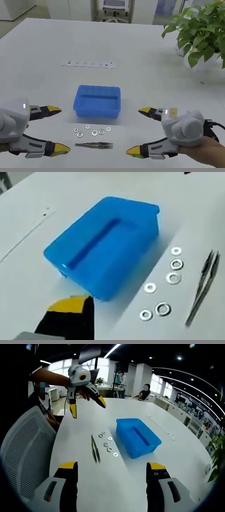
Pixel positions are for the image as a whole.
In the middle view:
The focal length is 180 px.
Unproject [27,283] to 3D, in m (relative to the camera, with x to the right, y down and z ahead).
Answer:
(-0.164, 0.058, 0.318)

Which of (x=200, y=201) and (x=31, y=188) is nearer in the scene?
(x=200, y=201)

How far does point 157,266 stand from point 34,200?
518 millimetres

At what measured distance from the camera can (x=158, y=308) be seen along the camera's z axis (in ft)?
0.71

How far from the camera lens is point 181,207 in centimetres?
33.5

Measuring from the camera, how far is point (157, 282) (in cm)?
24.3

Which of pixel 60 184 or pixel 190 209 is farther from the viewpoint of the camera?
pixel 60 184

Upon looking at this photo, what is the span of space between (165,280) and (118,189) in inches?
12.29

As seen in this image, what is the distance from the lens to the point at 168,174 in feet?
1.50

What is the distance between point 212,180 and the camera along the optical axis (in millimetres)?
377

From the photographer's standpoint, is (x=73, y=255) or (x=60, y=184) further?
(x=60, y=184)

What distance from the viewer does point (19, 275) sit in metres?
0.34

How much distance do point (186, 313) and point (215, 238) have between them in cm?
13.8

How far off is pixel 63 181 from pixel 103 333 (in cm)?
58.2

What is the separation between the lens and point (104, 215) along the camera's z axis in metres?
0.35

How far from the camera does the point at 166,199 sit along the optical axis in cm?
36.9

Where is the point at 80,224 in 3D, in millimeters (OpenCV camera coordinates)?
(-58, -52, 310)
